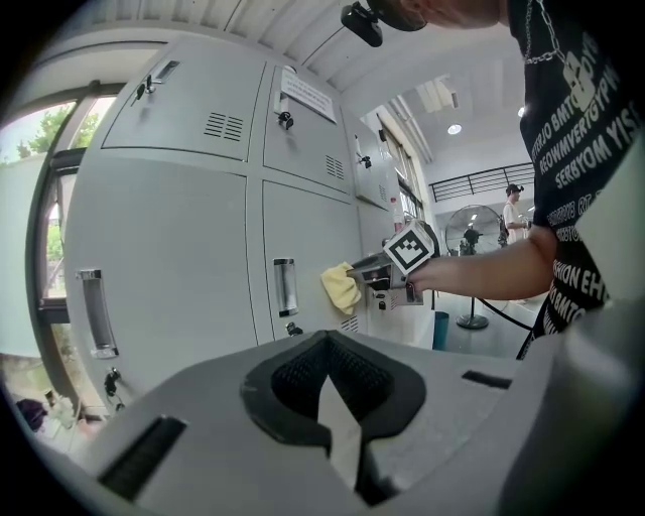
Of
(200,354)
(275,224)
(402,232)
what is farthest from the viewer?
(275,224)

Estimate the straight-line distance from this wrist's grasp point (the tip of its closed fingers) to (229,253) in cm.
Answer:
19.0

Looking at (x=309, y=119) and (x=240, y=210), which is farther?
(x=309, y=119)

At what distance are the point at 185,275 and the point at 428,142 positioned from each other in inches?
283.93

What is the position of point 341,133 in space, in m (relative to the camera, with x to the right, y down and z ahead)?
(0.060, -0.426, 0.442)

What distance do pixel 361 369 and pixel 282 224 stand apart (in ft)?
0.857

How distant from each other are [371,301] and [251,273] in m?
0.372

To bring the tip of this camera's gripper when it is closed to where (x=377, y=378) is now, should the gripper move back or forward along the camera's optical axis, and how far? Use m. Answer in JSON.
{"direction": "back", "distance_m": 0.054}

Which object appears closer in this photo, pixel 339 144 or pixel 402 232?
pixel 402 232

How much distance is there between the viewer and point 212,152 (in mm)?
191

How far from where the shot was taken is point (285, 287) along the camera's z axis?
0.272 metres

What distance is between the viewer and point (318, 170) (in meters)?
0.355

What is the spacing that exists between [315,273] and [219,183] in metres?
0.245

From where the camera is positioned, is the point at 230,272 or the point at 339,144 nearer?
the point at 230,272

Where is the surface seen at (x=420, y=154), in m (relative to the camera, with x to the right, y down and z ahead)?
(3.735, -3.932, 4.639)

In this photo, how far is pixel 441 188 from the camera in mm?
4676

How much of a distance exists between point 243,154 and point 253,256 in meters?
0.189

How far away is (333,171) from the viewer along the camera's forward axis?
0.391 meters

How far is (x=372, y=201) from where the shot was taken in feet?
1.668

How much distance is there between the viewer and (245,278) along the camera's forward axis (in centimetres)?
22.4

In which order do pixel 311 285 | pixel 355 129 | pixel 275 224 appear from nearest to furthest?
pixel 275 224
pixel 311 285
pixel 355 129

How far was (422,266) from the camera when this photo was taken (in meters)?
0.261

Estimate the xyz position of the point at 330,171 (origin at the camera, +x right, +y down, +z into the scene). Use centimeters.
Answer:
(1.7, -23.0, 38.2)

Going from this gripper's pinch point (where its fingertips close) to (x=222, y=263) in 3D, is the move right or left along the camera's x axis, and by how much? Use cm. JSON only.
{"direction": "left", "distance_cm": 15.8}

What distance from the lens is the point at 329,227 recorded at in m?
0.361

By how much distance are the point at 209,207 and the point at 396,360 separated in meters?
0.273

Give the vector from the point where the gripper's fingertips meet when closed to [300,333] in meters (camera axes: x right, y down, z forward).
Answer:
(-0.053, 0.097, 0.169)
